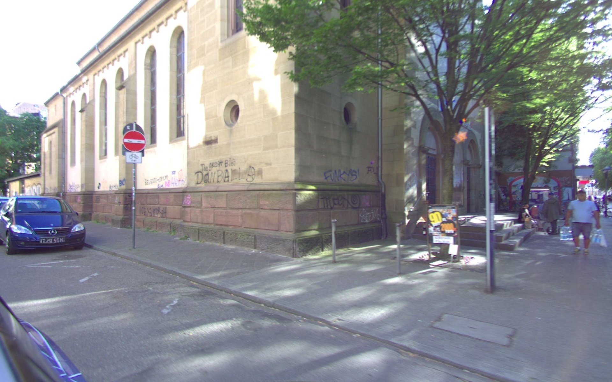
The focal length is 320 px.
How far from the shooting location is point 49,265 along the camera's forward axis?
7594 mm

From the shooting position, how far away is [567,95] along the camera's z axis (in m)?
6.81

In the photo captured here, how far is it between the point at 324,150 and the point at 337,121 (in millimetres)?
1121

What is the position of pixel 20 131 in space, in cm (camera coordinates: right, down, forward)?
(-3760, -762, 4257)

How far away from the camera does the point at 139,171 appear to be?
48.1 ft

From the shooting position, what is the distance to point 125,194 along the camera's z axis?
14387 mm

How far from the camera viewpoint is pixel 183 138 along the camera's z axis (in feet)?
41.1

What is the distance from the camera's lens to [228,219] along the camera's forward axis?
358 inches

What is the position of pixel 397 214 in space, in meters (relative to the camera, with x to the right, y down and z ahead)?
(3.11, 0.78, 10.35)

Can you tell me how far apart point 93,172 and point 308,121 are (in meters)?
16.4

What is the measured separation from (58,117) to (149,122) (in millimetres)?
15151

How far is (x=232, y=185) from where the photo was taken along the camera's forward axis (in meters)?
9.22

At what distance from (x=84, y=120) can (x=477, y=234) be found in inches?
816

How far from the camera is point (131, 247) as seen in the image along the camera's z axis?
9592 millimetres

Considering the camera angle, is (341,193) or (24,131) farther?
(24,131)

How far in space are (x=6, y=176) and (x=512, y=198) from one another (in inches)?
2355

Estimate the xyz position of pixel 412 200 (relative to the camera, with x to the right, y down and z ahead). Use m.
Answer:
(3.70, 0.35, 10.55)

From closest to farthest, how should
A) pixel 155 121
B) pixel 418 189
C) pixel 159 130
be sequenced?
pixel 418 189 → pixel 159 130 → pixel 155 121

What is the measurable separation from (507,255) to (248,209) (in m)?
6.69

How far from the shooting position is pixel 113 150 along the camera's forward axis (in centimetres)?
1686

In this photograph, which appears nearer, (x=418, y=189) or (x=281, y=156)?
(x=281, y=156)

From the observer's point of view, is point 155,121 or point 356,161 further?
point 155,121

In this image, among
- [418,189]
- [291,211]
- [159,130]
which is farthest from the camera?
[159,130]
